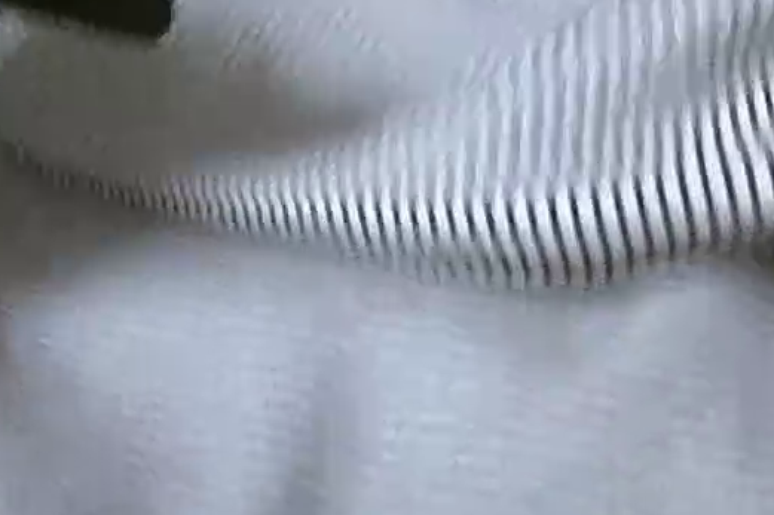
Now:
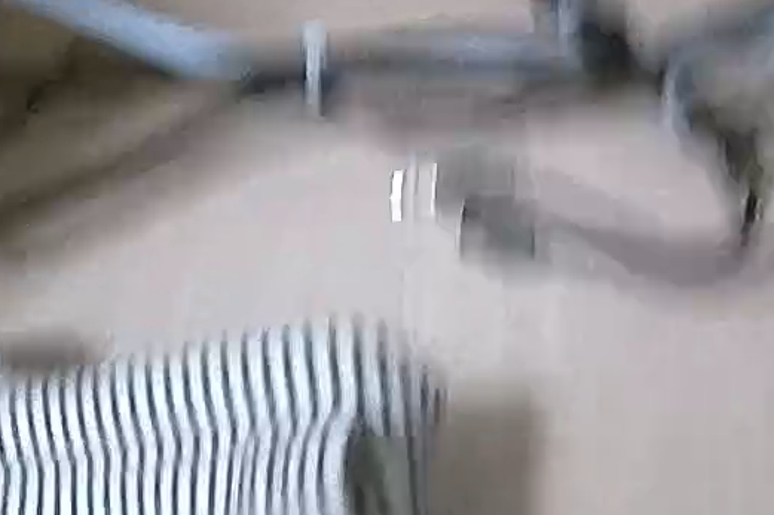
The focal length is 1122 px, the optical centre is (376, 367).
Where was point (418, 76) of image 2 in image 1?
out of view
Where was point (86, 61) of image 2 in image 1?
out of view
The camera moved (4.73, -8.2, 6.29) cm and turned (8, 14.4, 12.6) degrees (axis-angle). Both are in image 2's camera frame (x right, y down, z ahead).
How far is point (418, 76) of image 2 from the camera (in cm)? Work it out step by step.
In image 1: out of view, so can't triangulate
Depth by eye ≈ 32.3 cm
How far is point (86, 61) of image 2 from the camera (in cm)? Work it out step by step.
In image 1: out of view, so can't triangulate
Depth by eye ≈ 35.4 cm
